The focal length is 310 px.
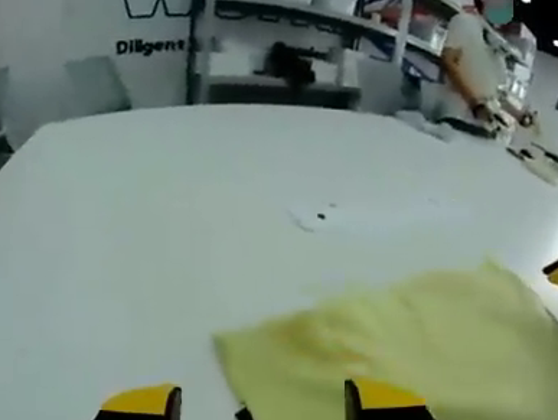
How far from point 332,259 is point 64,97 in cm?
228.3

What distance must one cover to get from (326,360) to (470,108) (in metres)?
1.55

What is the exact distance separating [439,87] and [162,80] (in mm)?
1904

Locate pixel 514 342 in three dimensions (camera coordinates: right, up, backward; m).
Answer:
(0.233, -0.117, -0.211)

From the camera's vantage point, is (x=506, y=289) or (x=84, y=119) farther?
(x=84, y=119)

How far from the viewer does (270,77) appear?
192.5 centimetres

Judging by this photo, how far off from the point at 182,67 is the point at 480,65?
2.02 m

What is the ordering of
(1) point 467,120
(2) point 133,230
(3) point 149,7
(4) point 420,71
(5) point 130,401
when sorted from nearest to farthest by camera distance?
(5) point 130,401
(2) point 133,230
(1) point 467,120
(3) point 149,7
(4) point 420,71

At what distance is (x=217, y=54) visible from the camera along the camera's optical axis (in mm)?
1675

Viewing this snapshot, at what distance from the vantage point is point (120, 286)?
0.22 meters

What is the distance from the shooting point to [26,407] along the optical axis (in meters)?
0.11

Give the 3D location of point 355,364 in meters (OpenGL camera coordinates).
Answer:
(0.054, -0.104, -0.186)

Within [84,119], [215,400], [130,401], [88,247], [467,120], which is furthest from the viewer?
[467,120]

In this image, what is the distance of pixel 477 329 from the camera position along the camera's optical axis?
224 millimetres

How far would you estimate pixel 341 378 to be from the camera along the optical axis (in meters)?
0.17

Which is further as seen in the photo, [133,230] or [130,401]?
[133,230]

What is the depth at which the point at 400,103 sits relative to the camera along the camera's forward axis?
2.17 m

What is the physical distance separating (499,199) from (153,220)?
26.37 inches

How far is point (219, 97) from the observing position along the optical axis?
2066mm

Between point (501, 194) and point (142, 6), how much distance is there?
2.42 metres

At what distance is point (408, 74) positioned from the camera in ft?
9.56

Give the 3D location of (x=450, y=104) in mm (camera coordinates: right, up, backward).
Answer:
(866, 554, -1313)

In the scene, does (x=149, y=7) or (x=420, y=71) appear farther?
(x=420, y=71)
